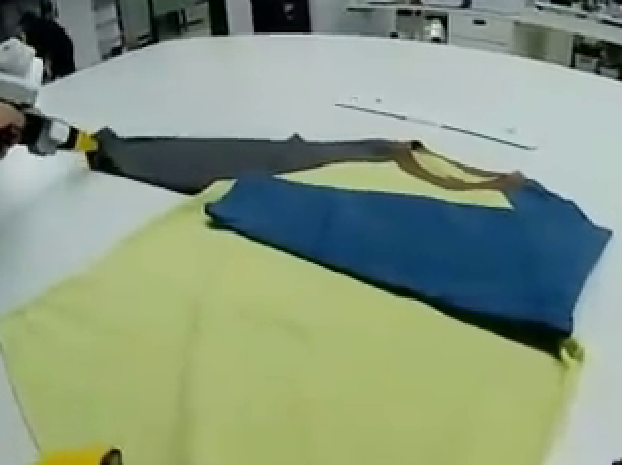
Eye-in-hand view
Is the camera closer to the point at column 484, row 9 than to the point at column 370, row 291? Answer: No
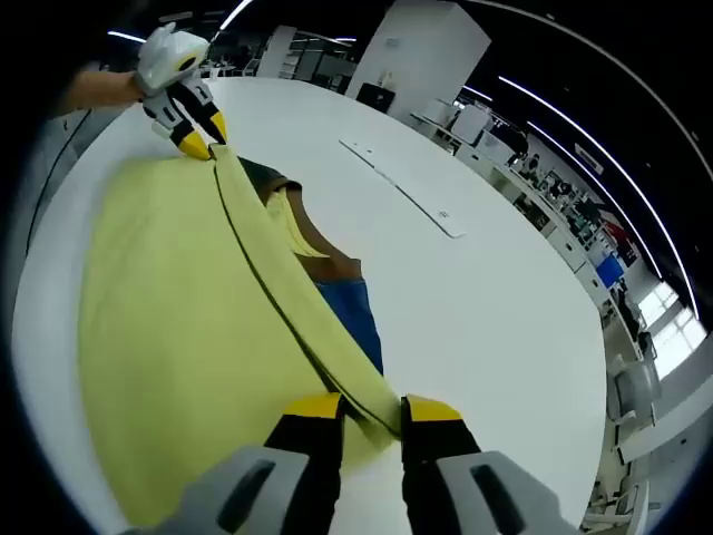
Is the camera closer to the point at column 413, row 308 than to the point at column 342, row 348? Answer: No
